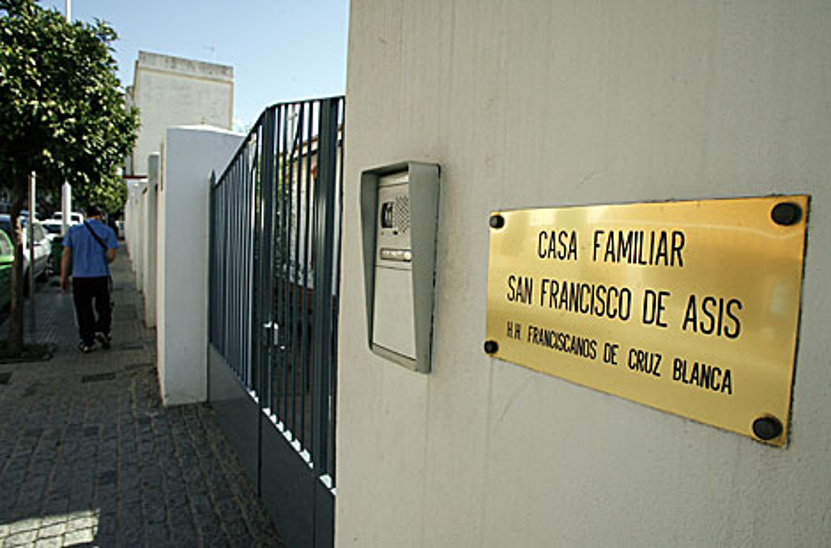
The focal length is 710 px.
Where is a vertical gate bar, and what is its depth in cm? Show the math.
Pixel: (336, 290)
Endpoints: (333, 485), (343, 99)
Size in the image = √((343 − 333)² + (485 − 99)²) = 386 px
Real size ≈ 176.8 cm
Distance = focal length × real size / size in the image = 710 × 176.8 / 386 = 325.2 cm
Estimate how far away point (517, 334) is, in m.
2.067
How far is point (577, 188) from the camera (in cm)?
196.0
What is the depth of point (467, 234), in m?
2.214
